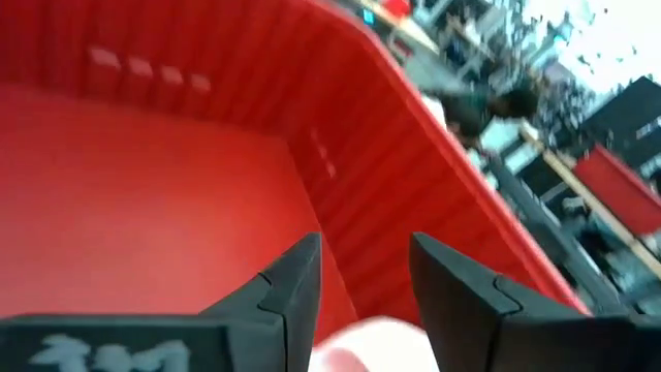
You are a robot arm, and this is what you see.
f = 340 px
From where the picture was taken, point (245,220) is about 0.375 metres away.
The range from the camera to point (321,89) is 0.432 metres.
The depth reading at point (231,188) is 0.391 metres.
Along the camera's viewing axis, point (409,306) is 0.319 metres out.
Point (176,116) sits 0.401 metres from the camera.
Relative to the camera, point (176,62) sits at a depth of 0.352 metres.
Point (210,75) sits 0.379 metres from the camera.
